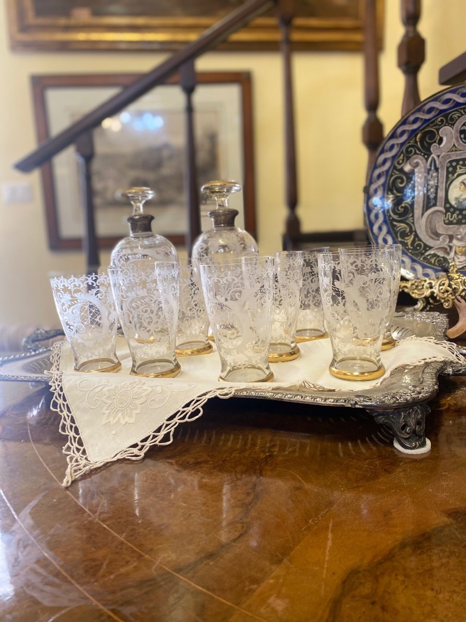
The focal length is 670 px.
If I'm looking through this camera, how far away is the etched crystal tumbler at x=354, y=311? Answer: Approximately 78.1 cm.
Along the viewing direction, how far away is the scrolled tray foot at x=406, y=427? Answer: It's 71.0 cm away.
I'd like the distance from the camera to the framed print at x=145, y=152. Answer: Estimated at 199.6 cm.
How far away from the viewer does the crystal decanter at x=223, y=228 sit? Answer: Close to 96.9 cm.
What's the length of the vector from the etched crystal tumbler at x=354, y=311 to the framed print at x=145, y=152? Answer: My estimate is 136.5 cm.
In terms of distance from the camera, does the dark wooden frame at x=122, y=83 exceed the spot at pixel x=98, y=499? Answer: Yes
